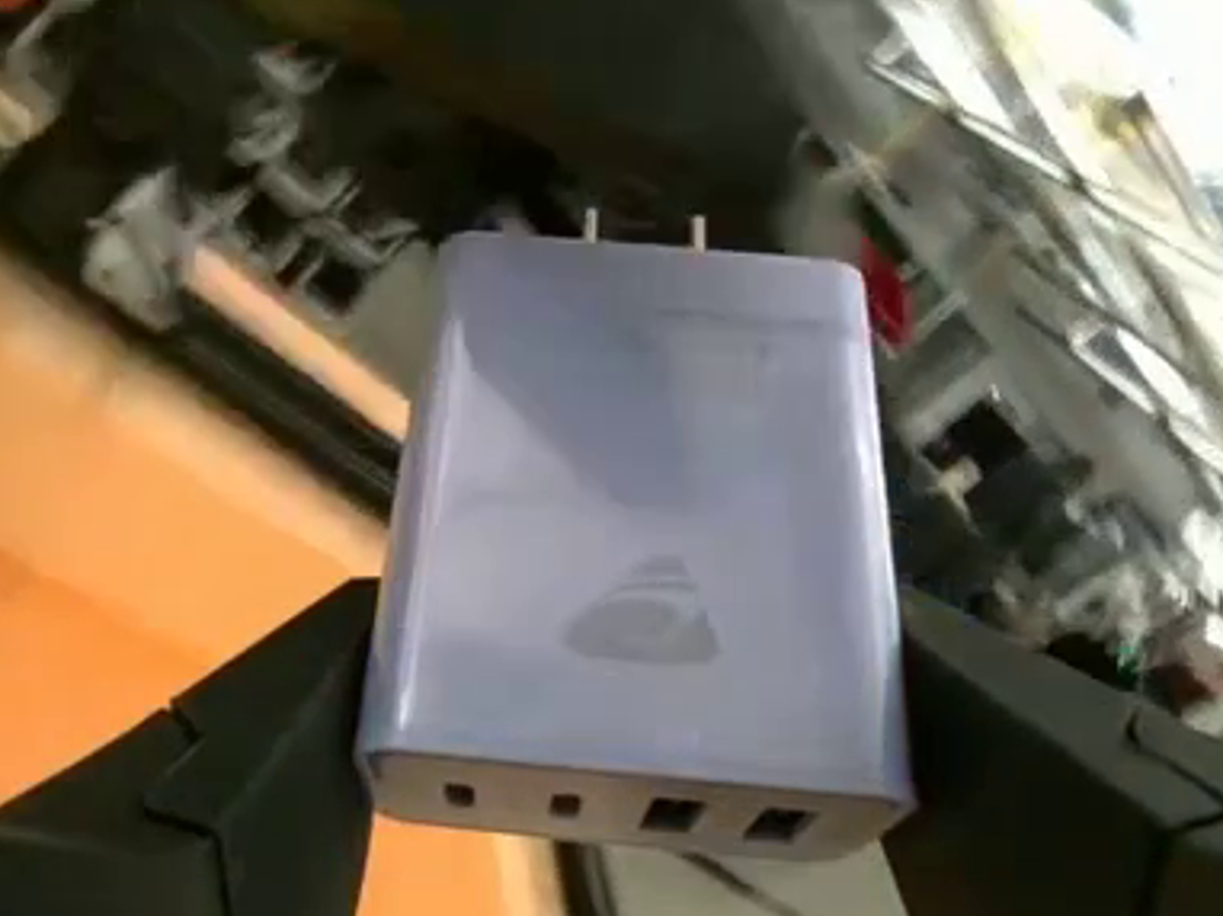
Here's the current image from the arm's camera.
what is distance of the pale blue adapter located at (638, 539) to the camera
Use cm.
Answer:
~9.4 cm
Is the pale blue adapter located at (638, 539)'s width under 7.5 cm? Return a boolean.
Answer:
true
